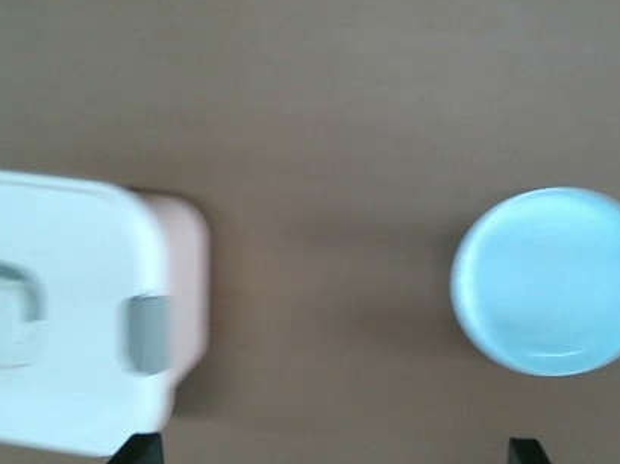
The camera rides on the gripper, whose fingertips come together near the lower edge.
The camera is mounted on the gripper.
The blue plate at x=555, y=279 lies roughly 44 cm from the fingertips.
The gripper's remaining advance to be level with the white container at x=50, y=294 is 32 cm.
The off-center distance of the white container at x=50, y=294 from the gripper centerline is 26 cm left.
